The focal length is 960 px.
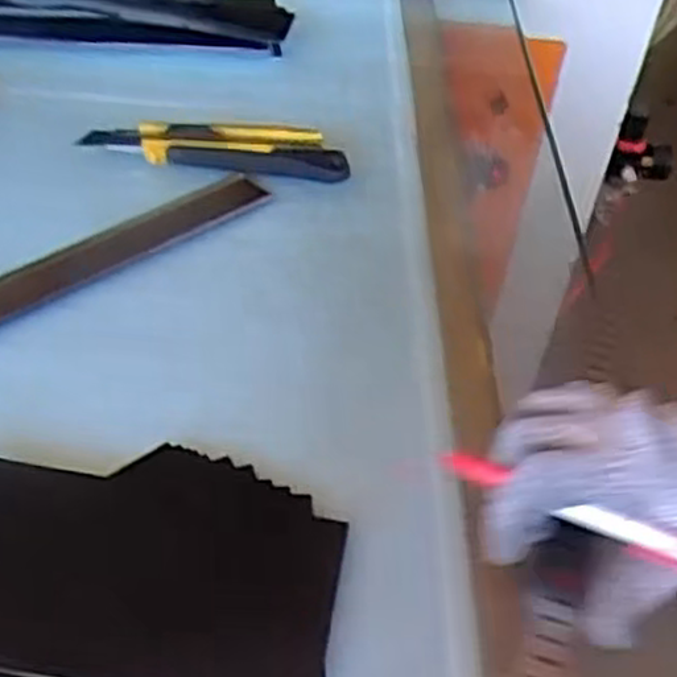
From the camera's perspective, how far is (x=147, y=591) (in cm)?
39.2

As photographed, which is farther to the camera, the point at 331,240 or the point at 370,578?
the point at 331,240

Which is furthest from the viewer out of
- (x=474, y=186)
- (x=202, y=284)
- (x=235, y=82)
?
(x=474, y=186)

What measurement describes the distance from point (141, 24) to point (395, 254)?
0.296m

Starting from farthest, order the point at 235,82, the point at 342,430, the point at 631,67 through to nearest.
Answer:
the point at 631,67, the point at 235,82, the point at 342,430

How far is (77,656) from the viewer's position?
372 mm

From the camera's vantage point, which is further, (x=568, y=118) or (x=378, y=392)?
(x=568, y=118)

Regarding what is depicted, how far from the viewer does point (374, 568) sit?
406mm

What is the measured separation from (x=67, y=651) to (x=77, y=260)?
0.795 ft

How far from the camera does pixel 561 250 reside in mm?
985

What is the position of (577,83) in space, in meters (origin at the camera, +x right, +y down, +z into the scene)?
(0.244, -0.260, 0.991)

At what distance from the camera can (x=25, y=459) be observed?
43.9cm

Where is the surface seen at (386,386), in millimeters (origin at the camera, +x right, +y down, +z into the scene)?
(24, 24, 485)

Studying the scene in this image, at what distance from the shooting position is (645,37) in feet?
3.160

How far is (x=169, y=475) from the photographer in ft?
1.441

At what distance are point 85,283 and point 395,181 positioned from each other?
0.671 ft

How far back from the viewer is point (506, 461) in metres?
0.414

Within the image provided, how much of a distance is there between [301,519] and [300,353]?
0.360 feet

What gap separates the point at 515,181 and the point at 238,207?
0.556m

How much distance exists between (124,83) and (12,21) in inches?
3.64

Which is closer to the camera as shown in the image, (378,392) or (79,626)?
(79,626)

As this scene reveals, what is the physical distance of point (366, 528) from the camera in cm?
42.1

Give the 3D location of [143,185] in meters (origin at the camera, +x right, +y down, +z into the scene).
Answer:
(-0.125, -0.098, 0.629)
